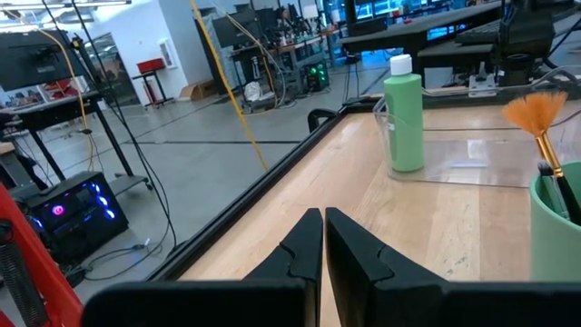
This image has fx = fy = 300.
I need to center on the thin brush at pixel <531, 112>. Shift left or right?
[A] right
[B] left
[A]
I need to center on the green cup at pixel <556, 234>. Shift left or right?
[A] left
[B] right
[B]
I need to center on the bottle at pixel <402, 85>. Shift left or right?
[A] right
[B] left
[A]
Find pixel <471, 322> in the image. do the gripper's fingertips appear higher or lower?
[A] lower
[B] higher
[B]
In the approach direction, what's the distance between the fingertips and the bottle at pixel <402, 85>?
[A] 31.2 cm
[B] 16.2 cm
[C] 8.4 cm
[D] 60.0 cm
[A]
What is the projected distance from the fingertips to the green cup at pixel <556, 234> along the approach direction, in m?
0.028 m.
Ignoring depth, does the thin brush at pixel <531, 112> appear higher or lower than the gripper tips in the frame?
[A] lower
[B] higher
[B]
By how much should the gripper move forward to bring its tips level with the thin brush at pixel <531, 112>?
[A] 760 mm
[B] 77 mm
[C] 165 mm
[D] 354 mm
[B]
